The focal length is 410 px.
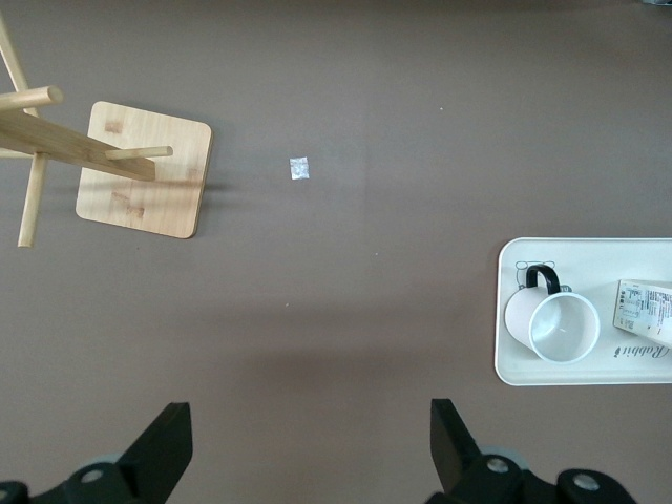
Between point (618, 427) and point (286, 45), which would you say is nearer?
point (286, 45)

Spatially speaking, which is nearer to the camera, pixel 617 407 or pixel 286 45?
pixel 286 45

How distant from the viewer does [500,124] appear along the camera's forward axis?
1.903ft

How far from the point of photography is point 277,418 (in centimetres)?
59.2

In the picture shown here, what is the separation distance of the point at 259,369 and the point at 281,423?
88 mm

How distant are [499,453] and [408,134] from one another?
0.49 m

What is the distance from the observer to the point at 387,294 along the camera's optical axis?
0.59 meters

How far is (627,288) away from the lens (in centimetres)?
59.1

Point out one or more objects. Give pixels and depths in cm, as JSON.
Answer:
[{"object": "tray", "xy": [588, 252], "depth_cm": 59.8}, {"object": "small white scrap", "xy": [299, 167], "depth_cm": 57.0}, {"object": "rack", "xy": [142, 173], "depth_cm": 51.7}, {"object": "cup", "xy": [552, 323], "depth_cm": 59.9}]

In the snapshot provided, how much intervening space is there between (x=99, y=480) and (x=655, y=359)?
75.3cm

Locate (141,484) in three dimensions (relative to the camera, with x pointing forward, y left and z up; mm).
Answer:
(114, 56, -64)

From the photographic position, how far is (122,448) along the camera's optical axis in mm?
584

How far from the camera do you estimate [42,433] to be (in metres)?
0.58

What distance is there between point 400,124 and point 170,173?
32.6cm

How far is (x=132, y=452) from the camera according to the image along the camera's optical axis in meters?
0.12

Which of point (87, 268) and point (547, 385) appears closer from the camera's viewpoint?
point (87, 268)

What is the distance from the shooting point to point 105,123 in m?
0.55

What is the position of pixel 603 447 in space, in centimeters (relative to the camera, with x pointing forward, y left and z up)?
(62.0, -40.6, -29.4)
